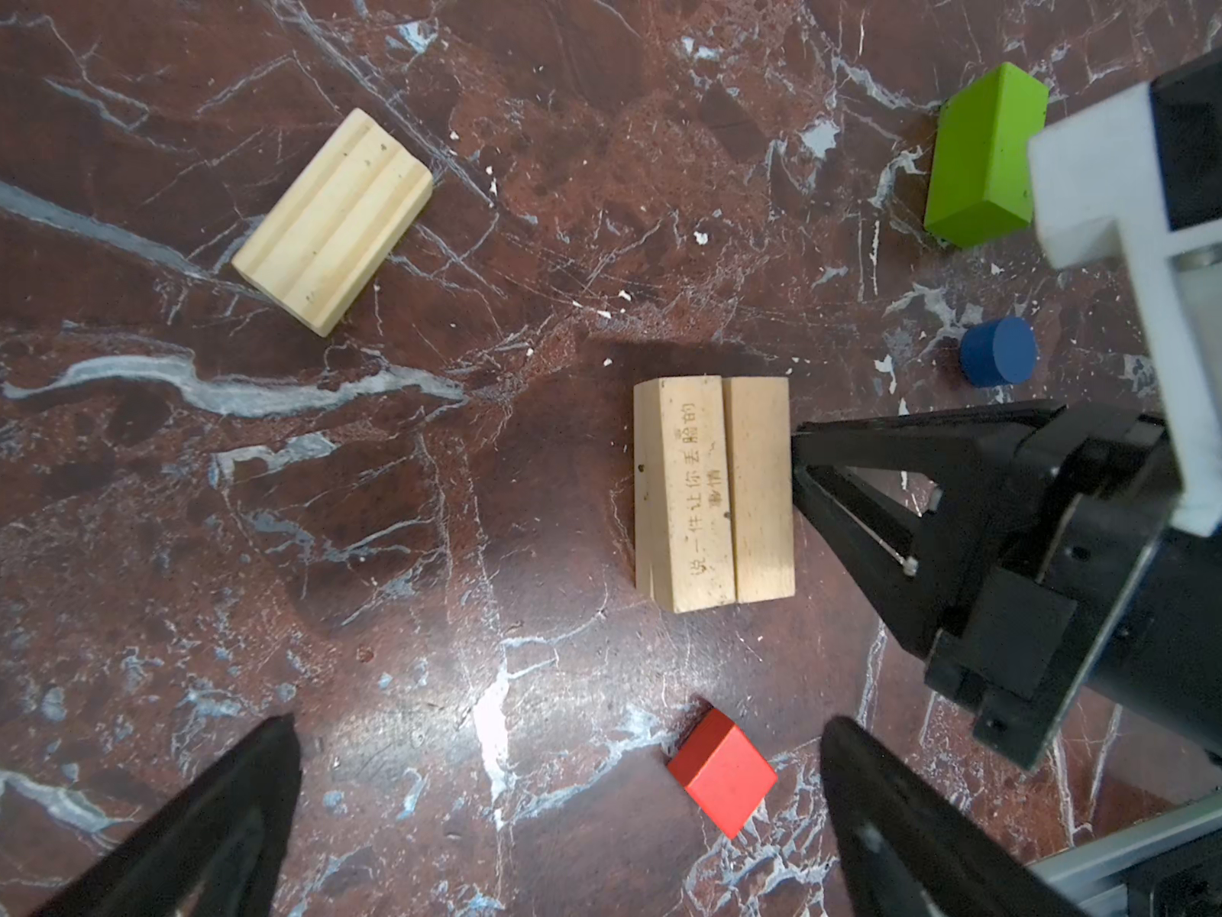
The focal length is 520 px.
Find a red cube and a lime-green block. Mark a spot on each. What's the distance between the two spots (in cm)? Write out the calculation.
Red cube: pixel (722, 772), depth ~ 19.6 cm
Lime-green block: pixel (977, 208), depth ~ 22.8 cm
Offset across the image ~ 24.9 cm
Depth offset = 22.8 - 19.6 = 3.2 cm
Total distance = sqrt(offset across the image**2 + depth offset**2) = sqrt(24.9**2 + 3.2**2) = 25.1 cm
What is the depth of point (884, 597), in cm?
16.2
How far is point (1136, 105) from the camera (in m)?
0.109
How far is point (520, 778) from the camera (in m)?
0.188
